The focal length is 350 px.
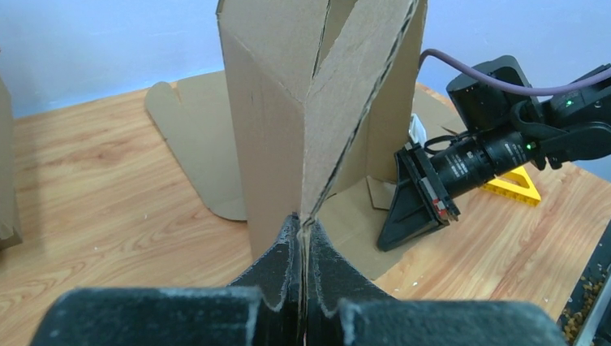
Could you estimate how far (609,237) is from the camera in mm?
521

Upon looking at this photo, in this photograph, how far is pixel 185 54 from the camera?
2.251ft

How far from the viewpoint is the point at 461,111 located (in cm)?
37.9

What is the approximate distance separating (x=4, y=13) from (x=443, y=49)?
81.2cm

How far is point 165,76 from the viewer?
0.683 meters

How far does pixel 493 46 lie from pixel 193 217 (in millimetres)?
697

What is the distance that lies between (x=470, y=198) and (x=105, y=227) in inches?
20.07

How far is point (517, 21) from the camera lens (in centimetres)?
69.3

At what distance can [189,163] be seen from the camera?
1.674 ft

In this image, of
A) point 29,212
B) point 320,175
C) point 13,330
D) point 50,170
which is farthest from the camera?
point 50,170

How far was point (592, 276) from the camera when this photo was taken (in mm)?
458

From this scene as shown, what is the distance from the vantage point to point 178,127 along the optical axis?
0.567 m

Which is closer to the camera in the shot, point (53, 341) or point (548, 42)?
point (53, 341)

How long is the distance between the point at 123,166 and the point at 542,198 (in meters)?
0.649

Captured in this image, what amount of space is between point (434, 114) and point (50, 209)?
67.0 cm

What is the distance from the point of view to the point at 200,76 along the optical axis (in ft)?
2.318

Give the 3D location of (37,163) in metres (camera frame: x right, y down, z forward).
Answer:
(-0.363, -0.013, 0.472)

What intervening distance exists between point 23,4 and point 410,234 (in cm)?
60.1

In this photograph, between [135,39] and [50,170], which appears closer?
[50,170]

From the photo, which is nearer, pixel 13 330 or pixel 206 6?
pixel 13 330

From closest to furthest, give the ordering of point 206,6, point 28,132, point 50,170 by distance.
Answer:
point 50,170 < point 28,132 < point 206,6

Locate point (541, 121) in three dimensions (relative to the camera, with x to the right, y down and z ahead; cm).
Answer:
(23.6, -5.1, 34.8)

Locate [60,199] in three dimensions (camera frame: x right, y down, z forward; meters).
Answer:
(-0.305, 0.033, 0.433)
